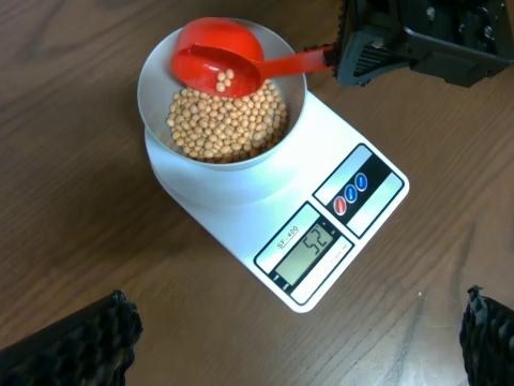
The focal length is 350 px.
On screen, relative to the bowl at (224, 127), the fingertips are lower.
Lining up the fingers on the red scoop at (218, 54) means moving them 5.6 cm left and 5.3 cm up.
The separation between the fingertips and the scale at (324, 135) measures 23.2 cm.
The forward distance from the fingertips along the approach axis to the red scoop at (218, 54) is 18.5 cm.
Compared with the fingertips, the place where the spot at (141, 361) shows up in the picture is lower.
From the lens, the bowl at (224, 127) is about 27.5 cm away.
